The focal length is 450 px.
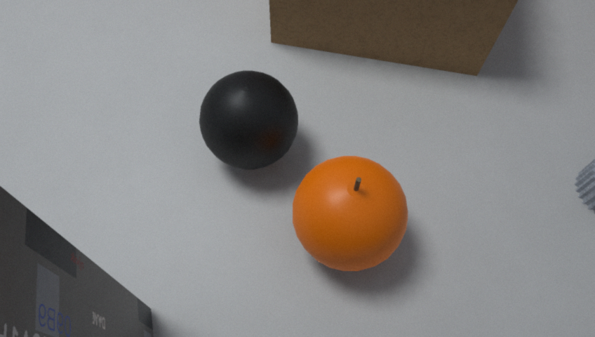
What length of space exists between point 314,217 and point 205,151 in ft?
0.355

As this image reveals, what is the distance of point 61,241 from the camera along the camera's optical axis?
14.9 centimetres

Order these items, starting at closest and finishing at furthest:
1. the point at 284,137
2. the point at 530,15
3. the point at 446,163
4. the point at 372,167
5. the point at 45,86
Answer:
the point at 372,167, the point at 284,137, the point at 446,163, the point at 45,86, the point at 530,15

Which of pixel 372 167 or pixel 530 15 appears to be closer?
pixel 372 167

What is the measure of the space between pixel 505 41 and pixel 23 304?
0.357 meters

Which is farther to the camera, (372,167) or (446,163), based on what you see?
(446,163)

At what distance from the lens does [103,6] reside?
36.3 cm

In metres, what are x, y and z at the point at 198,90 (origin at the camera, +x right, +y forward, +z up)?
(-0.071, 0.324, 0.056)

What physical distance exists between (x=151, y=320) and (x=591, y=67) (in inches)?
13.87

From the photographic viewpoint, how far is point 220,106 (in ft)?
0.816

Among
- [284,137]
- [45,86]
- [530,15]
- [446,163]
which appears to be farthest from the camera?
[530,15]

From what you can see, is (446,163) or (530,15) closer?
(446,163)

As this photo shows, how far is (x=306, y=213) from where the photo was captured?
8.95 inches

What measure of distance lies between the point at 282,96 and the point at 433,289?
139 millimetres

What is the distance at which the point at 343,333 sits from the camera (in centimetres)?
24.5

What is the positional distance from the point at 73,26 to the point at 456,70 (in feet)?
0.967

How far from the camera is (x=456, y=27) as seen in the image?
299 millimetres

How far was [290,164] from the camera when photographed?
295mm

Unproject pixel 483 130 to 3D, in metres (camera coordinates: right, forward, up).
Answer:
(0.127, 0.311, 0.026)

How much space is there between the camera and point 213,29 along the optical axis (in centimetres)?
35.3

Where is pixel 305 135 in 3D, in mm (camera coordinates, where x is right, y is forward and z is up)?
(5, 306, 23)

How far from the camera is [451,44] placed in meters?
0.313

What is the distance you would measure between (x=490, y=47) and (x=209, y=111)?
0.640ft
